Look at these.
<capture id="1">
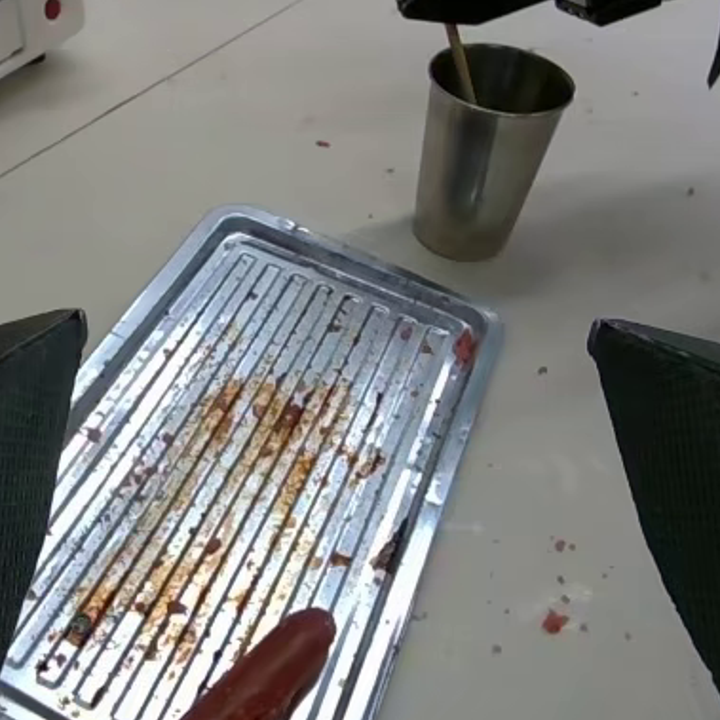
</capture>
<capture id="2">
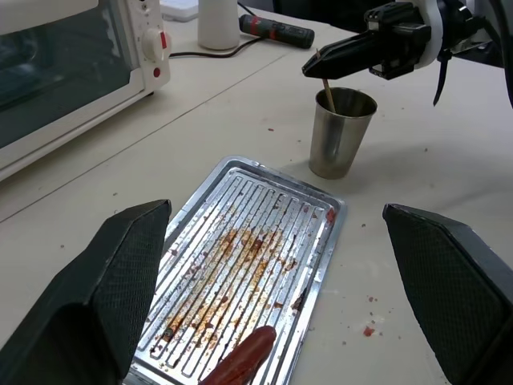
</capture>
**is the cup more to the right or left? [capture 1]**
right

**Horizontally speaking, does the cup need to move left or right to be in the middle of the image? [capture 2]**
left

